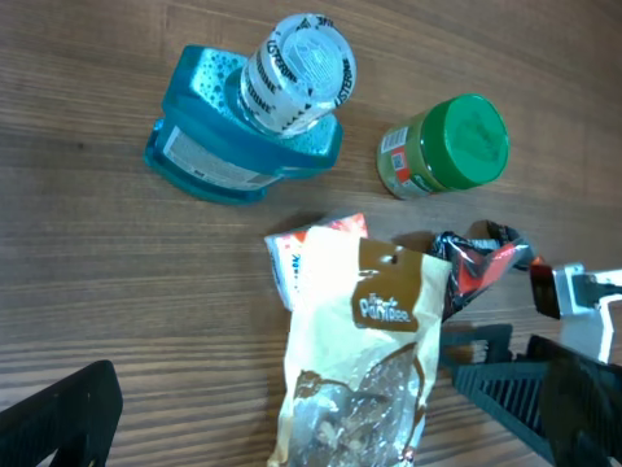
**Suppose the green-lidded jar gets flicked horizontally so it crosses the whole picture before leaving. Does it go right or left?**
left

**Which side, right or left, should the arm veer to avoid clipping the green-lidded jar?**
left

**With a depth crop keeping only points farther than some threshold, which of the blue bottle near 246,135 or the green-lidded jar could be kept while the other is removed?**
the green-lidded jar

